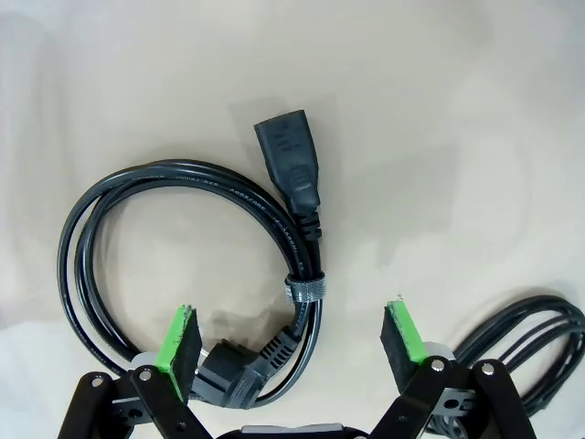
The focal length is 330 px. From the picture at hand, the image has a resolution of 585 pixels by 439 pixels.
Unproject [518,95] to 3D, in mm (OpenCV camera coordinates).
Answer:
(127, -73, 144)

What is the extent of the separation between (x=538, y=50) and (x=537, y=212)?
0.326 feet

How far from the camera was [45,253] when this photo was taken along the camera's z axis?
16.9 cm

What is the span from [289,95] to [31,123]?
150 mm

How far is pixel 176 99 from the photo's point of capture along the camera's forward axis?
145mm

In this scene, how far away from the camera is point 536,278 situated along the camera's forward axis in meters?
0.18

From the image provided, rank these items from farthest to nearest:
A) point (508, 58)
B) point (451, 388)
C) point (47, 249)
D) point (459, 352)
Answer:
point (459, 352)
point (47, 249)
point (508, 58)
point (451, 388)

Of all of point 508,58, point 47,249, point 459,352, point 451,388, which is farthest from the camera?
point 459,352

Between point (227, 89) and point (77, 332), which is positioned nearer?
point (227, 89)

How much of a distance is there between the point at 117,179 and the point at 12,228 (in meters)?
0.10

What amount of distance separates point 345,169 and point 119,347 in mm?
173

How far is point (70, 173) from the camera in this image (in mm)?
154

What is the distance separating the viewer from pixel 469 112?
0.15 meters

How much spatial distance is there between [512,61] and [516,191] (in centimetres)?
7.5

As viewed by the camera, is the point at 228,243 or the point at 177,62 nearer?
the point at 177,62

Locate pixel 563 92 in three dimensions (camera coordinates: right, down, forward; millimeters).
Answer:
(167, -82, 141)

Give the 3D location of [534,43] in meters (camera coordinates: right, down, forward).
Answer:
(0.141, -0.106, 0.133)

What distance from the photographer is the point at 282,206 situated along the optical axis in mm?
161

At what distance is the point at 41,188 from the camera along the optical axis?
0.16 metres

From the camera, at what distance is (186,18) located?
0.13 metres

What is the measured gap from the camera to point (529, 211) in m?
0.17

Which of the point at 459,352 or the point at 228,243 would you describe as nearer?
the point at 228,243

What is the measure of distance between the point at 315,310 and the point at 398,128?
0.330ft
